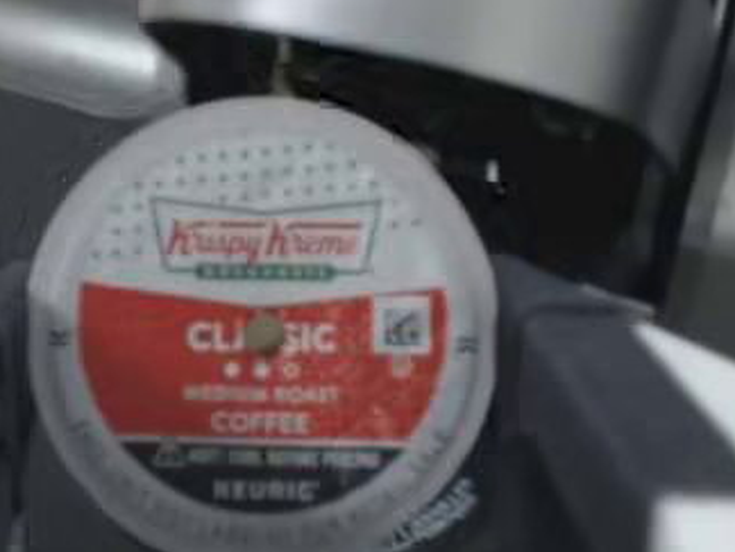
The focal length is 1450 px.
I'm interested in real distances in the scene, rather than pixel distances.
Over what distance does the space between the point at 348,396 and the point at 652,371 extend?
3.1 cm

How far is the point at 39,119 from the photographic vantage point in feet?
1.130

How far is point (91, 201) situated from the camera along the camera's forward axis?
11.8 cm

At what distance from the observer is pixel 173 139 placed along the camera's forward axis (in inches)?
4.66

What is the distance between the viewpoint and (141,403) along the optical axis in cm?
11.7

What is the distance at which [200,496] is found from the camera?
0.384 ft

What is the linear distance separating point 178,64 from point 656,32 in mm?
112

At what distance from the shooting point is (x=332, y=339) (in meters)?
0.117

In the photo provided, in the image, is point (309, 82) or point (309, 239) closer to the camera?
point (309, 239)

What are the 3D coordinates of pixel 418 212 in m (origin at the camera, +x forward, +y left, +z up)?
(0.118, -0.004, 0.005)

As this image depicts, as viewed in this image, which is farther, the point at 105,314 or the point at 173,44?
the point at 173,44

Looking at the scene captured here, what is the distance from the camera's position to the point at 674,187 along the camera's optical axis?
320 millimetres

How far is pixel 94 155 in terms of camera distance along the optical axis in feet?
1.127

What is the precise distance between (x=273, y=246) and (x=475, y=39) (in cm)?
13.4

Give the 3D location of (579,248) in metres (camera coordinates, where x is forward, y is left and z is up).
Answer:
(0.314, -0.045, 0.006)

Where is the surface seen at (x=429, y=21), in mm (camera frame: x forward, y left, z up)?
(242, -10, 42)

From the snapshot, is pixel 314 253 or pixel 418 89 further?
pixel 418 89

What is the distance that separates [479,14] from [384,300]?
13.5 cm

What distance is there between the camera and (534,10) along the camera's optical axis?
246 mm

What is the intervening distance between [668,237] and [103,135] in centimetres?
13.1
